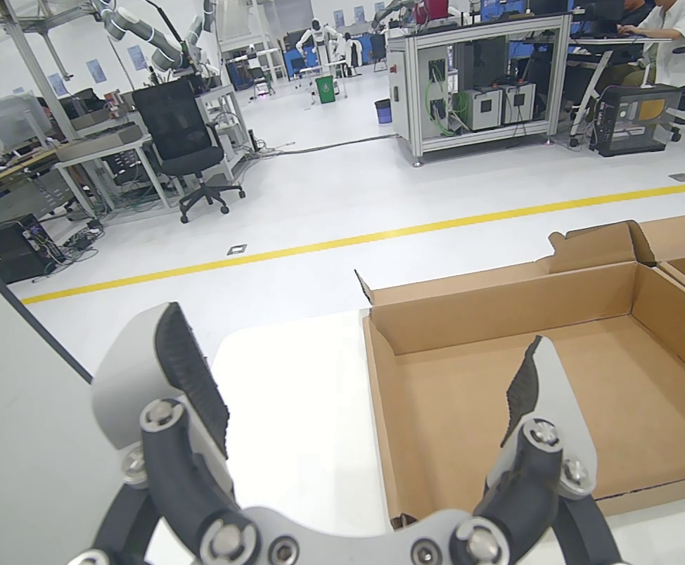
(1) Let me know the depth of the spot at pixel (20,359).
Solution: Looks like 43.4 centimeters.
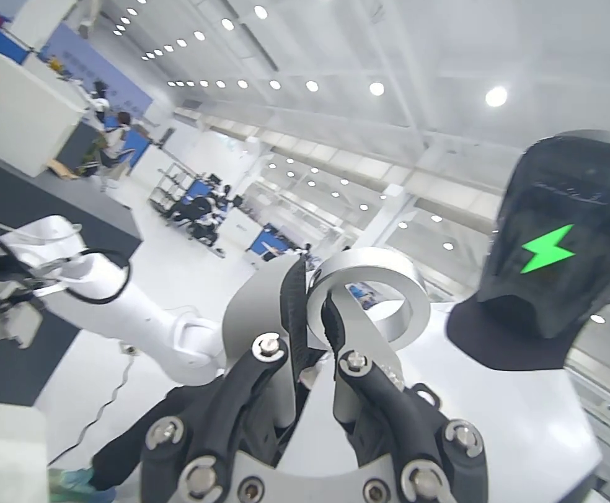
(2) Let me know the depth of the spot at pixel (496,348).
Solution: Looks like 30.8 centimeters.
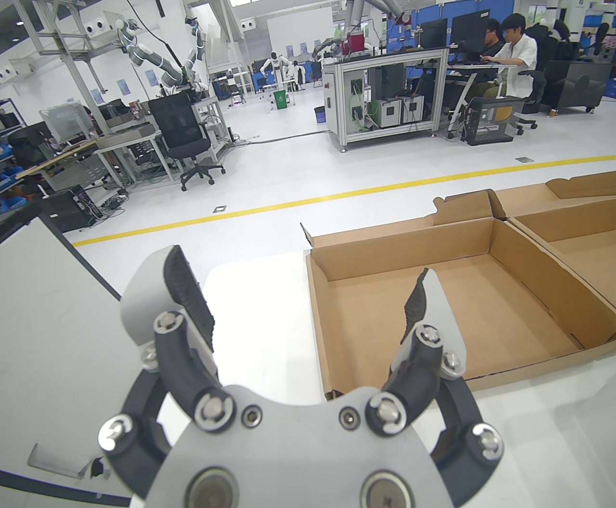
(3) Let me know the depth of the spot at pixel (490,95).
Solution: Looks like 245.8 centimeters.
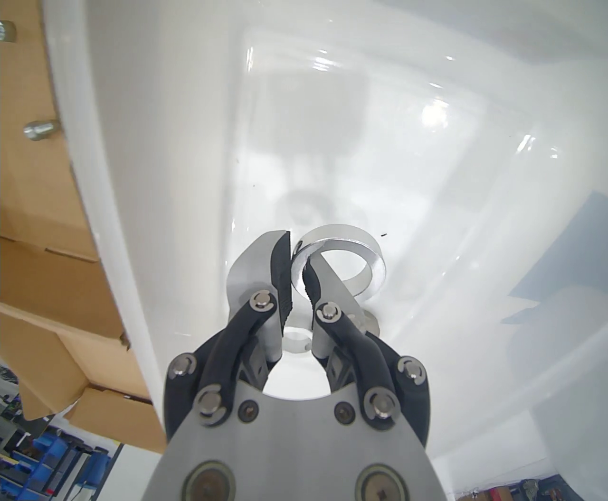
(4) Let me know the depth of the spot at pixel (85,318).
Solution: Looks like 16.3 centimeters.
